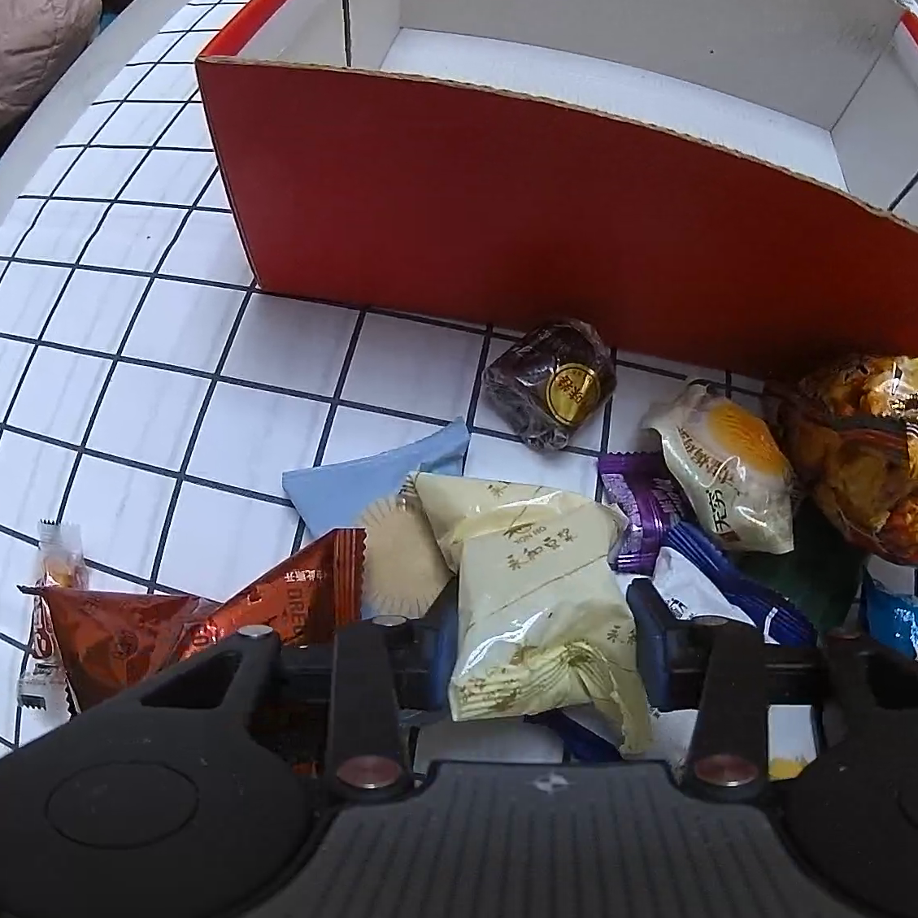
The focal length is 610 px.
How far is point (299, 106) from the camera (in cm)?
12.5
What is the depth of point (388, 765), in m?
0.061
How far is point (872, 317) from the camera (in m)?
0.177
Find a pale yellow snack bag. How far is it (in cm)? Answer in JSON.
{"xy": [548, 633], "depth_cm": 12.4}
